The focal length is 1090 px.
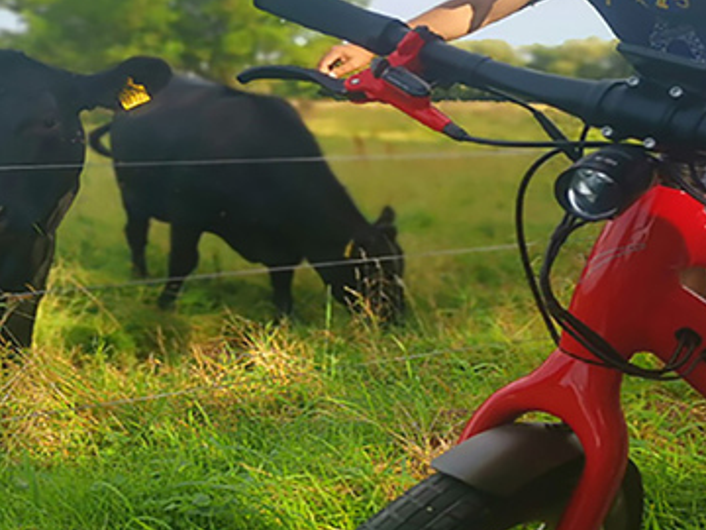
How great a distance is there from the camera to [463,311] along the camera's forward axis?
15.0ft

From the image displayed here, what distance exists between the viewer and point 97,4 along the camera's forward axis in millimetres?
3721

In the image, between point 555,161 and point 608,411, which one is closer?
point 608,411

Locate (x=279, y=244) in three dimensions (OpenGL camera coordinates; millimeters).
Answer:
(-306, 86, -4503)

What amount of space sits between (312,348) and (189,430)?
2.66 feet

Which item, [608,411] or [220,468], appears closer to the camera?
[608,411]

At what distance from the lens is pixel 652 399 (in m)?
3.53

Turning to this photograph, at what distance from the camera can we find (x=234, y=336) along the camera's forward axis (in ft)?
13.1

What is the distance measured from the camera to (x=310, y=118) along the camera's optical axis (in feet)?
15.1

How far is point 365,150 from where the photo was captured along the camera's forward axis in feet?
15.7

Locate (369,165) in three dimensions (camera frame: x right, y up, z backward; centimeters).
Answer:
(7, 44, -481)

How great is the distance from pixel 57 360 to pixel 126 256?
1.82ft

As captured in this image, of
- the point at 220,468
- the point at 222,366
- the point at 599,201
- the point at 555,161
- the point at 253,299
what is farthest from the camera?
the point at 555,161

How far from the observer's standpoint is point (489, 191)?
5094 mm

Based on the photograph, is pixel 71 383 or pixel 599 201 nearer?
pixel 599 201

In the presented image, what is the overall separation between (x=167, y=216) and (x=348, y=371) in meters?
0.97

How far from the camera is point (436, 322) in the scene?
4482 millimetres

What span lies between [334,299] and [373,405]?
119 cm

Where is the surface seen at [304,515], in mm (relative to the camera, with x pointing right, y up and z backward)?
(-115, -588, -2582)

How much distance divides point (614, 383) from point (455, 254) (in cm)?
336

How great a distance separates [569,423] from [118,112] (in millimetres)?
2447

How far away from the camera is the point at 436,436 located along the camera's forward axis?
3.13 meters

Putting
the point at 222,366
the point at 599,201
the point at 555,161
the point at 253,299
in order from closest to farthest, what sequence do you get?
the point at 599,201 < the point at 222,366 < the point at 253,299 < the point at 555,161
